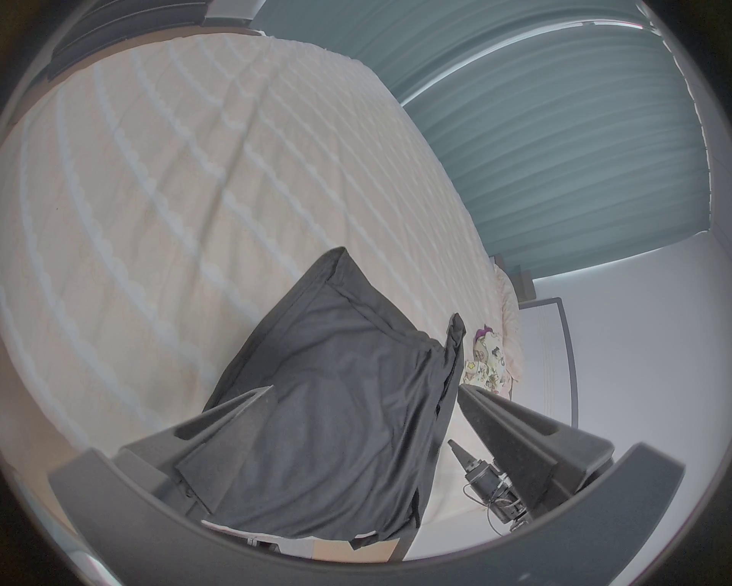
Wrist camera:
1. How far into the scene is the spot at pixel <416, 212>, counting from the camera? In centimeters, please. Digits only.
53.1
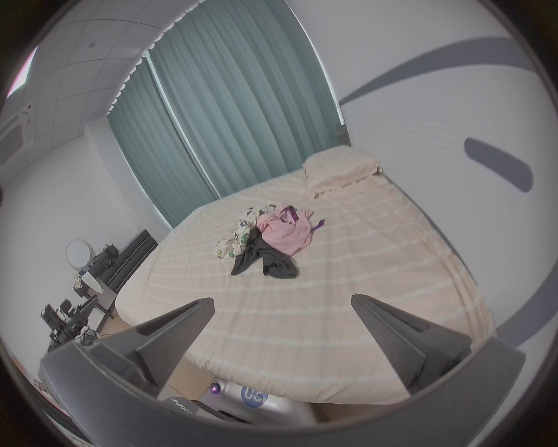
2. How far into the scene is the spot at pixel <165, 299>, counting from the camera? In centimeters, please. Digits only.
58.5
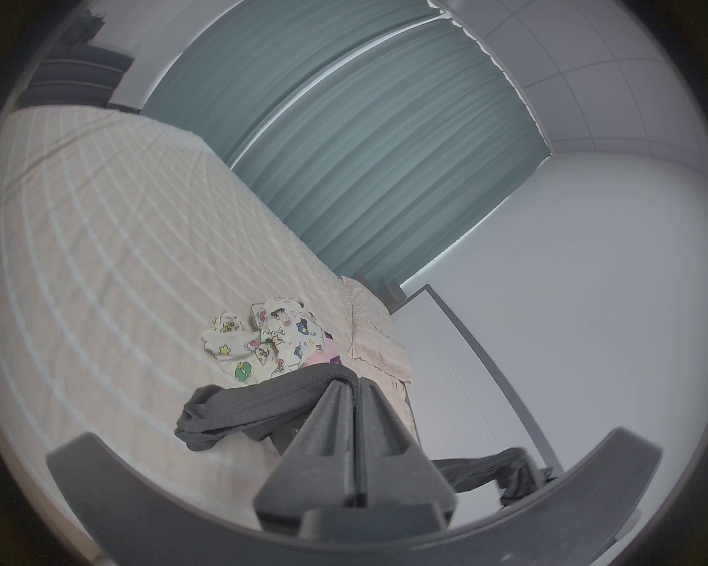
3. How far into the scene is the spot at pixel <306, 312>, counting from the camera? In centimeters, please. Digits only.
59.4
